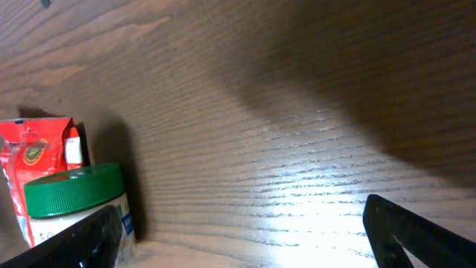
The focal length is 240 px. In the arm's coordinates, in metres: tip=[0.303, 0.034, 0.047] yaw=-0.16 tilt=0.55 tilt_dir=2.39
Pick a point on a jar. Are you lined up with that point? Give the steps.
Jar: pixel (68, 194)
Where the gripper would land: (280, 178)
Error right in the picture ≈ -0.136 m
Error up in the picture ≈ -0.018 m
Picture right, in the arm's axes = (cos(yaw), sin(yaw)) = (cos(-0.16), sin(-0.16)) = (0.987, -0.159)
Picture up, in the arm's axes = (-sin(yaw), cos(yaw)) = (0.159, 0.987)
Move = error right × picture right + error up × picture up = -0.136 × (0.987, -0.159) + (-0.018) × (0.159, 0.987) = (-0.137, 0.004) m
Target = tip + move = (0.303, 0.034) + (-0.137, 0.004) = (0.166, 0.038) m
Distance to move = √((-0.137)² + 0.004²) = 0.137 m
Lined up (within 0.02 m)? 0.137 ≥ 0.02, so no
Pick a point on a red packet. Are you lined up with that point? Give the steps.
Red packet: pixel (40, 152)
Where the gripper would land: (280, 178)
Error right in the picture ≈ -0.231 m
Error up in the picture ≈ -0.003 m
Picture right, in the arm's axes = (cos(yaw), sin(yaw)) = (cos(-0.16), sin(-0.16)) = (0.987, -0.159)
Picture up, in the arm's axes = (-sin(yaw), cos(yaw)) = (0.159, 0.987)
Move = error right × picture right + error up × picture up = -0.231 × (0.987, -0.159) + (-0.003) × (0.159, 0.987) = (-0.228, 0.034) m
Target = tip + move = (0.303, 0.034) + (-0.228, 0.034) = (0.075, 0.068) m
Distance to move = √((-0.228)² + 0.034²) = 0.231 m
Lined up (within 0.02 m)? 0.231 ≥ 0.02, so no
